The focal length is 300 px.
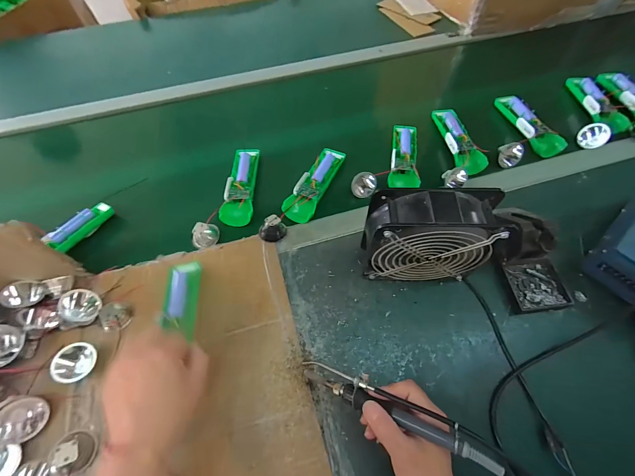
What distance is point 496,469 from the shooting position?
0.789 feet

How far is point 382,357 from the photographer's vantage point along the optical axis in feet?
1.239

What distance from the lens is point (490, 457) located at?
245 mm

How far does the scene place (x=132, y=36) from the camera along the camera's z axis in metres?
0.788

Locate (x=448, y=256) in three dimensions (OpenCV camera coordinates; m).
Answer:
(0.155, 0.022, 0.352)

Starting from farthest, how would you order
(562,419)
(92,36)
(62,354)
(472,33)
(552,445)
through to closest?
1. (92,36)
2. (472,33)
3. (562,419)
4. (62,354)
5. (552,445)

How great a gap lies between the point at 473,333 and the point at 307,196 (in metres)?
0.302

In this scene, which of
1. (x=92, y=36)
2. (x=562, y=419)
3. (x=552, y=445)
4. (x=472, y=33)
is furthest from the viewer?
(x=92, y=36)

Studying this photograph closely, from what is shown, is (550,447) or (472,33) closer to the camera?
(550,447)

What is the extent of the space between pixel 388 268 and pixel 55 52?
1035 millimetres

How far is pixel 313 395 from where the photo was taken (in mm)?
356

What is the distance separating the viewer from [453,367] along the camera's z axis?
36.8cm

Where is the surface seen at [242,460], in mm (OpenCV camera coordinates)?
(-80, 240, 321)

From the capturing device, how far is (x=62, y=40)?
0.776 meters

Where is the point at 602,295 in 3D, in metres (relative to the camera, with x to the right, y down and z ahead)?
(0.359, 0.073, 0.375)

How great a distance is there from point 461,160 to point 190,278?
1.505 feet

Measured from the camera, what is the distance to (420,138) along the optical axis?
0.631 metres

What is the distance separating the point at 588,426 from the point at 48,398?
70.9 centimetres

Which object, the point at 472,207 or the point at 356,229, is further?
the point at 356,229

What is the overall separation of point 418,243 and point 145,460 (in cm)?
32.1

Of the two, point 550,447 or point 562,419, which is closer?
point 550,447

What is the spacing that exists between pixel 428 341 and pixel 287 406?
0.193 meters

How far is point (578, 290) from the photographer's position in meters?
0.397
